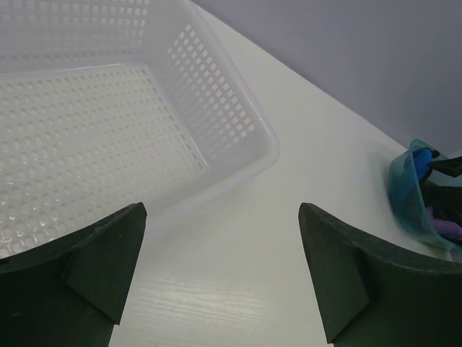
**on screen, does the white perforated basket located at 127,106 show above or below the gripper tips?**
above

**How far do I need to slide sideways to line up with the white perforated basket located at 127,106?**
left by 127 mm

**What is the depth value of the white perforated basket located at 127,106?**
approx. 355 mm

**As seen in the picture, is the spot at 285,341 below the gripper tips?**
yes

